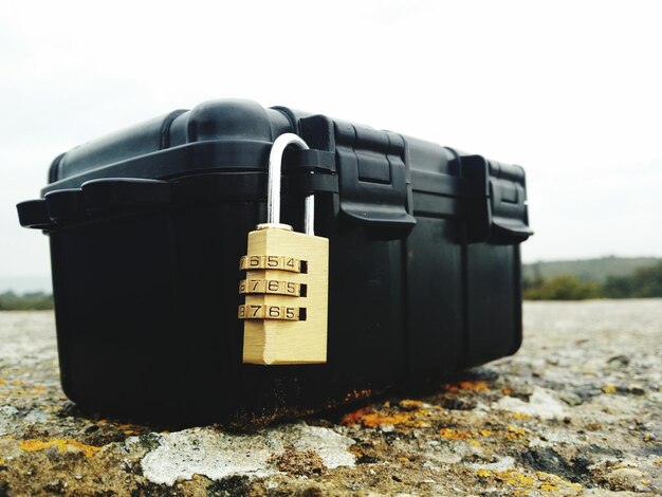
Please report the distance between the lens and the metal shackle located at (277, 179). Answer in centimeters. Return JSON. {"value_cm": 25.1}
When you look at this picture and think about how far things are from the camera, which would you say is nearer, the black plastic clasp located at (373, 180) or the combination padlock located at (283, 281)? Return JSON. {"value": "combination padlock"}
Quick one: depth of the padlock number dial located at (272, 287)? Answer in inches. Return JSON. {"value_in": 9.5}
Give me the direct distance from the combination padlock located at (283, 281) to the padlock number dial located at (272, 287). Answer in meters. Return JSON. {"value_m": 0.004}
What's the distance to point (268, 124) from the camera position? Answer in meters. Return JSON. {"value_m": 0.261}
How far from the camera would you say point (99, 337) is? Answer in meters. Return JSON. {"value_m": 0.289}
